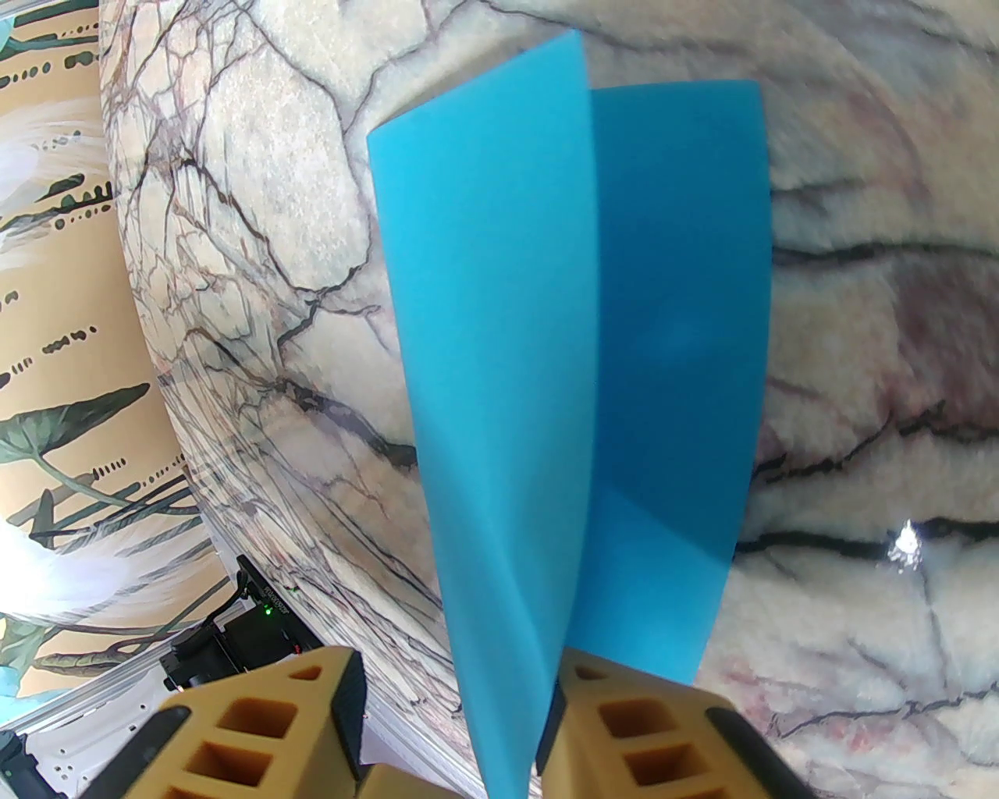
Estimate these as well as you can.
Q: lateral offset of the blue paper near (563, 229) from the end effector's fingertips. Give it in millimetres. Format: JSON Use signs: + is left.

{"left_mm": -17}

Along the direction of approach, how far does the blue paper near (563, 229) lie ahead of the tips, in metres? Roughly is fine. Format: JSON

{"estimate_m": 0.03}

